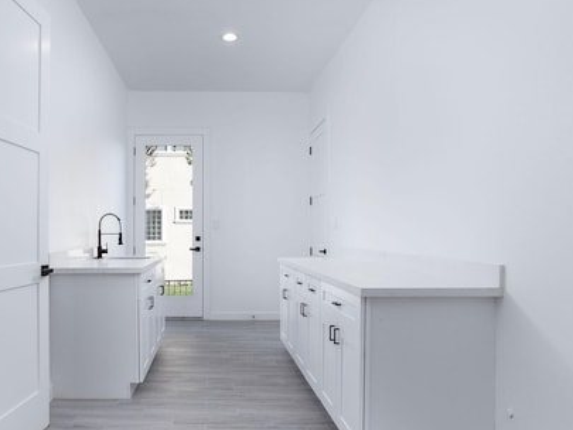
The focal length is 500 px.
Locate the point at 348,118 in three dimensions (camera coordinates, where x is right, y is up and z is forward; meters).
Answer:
(0.52, 0.82, 4.40)

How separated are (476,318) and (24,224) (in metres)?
2.05

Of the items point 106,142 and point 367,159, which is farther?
point 106,142

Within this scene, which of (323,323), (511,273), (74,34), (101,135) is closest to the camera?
(511,273)

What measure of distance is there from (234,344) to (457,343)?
277 centimetres

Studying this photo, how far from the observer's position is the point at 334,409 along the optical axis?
2.42 metres

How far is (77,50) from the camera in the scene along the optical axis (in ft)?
12.0

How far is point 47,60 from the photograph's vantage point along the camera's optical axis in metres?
2.57

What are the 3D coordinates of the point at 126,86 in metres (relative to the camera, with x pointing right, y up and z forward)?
(-1.83, 1.45, 5.60)

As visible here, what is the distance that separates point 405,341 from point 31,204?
1.84m

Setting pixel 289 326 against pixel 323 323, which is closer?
pixel 323 323

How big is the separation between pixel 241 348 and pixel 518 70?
10.4 ft

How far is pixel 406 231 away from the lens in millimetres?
3104

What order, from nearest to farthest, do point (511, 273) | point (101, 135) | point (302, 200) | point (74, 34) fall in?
point (511, 273) < point (74, 34) < point (101, 135) < point (302, 200)

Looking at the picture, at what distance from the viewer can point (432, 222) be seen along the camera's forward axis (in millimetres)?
2750

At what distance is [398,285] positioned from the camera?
7.01ft

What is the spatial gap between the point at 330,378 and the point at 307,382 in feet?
2.59

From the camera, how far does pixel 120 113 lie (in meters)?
5.38

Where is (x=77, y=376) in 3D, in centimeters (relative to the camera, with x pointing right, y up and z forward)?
(-130, -101, 296)

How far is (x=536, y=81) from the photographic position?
1918 millimetres

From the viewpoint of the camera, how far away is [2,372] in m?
2.04

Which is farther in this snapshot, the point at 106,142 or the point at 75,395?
the point at 106,142

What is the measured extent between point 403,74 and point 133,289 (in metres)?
2.12
